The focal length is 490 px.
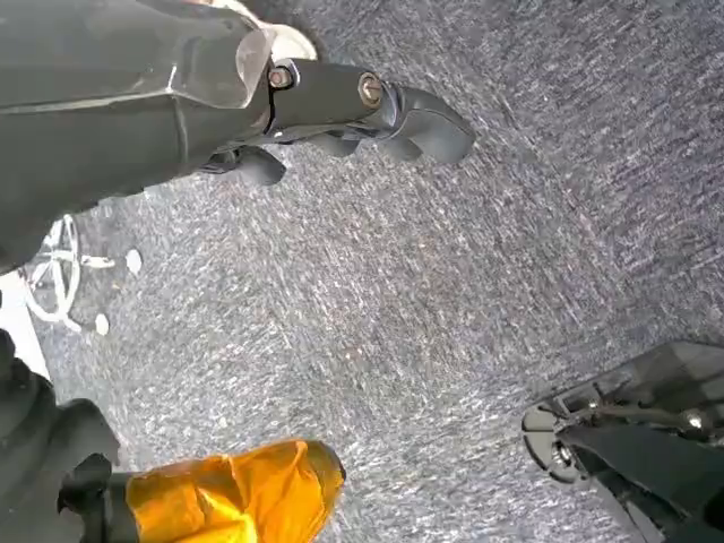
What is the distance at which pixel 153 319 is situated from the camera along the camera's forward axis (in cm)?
98.2

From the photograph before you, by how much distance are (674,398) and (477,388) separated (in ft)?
0.71

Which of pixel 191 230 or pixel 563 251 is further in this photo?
pixel 191 230

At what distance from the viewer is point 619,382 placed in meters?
0.52

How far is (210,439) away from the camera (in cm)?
91.2

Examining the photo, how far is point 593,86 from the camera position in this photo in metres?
0.54

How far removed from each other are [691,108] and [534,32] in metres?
0.19

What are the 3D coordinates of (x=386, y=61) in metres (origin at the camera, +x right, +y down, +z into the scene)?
(0.033, -0.290, 0.670)

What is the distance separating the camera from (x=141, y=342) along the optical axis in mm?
1006

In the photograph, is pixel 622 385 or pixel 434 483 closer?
pixel 622 385

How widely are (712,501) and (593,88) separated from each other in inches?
18.21

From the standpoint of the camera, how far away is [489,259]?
2.013 feet

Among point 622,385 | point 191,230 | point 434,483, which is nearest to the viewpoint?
point 622,385

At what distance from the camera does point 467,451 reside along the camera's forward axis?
25.32 inches

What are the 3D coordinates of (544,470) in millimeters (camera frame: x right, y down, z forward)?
(218, 238, 584)

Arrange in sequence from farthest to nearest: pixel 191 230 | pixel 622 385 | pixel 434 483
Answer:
pixel 191 230 > pixel 434 483 > pixel 622 385

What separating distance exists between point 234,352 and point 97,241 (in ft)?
1.52

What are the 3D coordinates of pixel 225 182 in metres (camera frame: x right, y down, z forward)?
(-0.240, -0.156, 0.843)

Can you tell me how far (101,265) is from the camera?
1.04 m

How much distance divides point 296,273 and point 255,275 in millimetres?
91

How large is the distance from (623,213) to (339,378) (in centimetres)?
44.4

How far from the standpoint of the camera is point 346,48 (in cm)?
69.9

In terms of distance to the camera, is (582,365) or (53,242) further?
(53,242)
